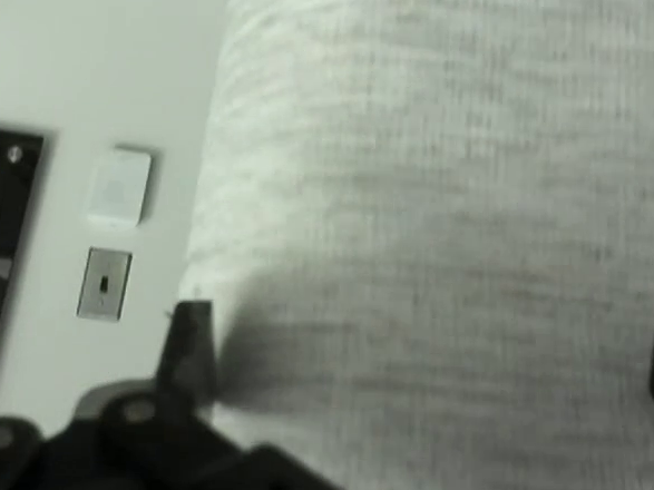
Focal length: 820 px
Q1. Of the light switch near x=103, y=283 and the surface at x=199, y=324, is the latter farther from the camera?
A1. no

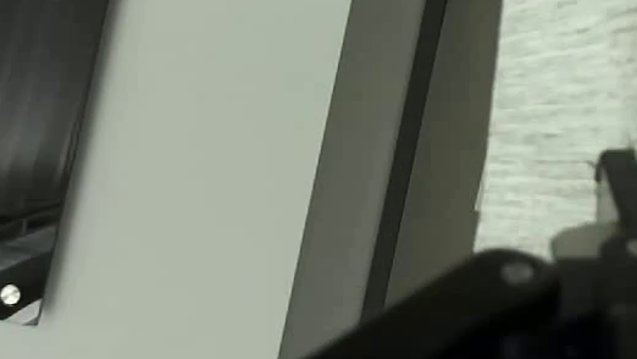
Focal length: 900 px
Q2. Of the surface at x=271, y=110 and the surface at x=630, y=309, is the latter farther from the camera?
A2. no

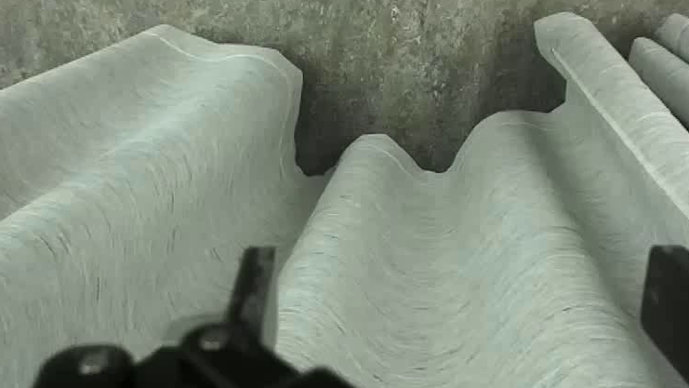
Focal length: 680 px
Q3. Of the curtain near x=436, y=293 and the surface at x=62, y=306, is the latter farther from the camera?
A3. no

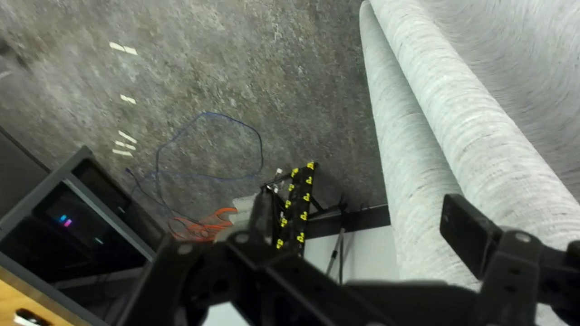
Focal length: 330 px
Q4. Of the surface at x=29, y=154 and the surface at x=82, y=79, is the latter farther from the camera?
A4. no

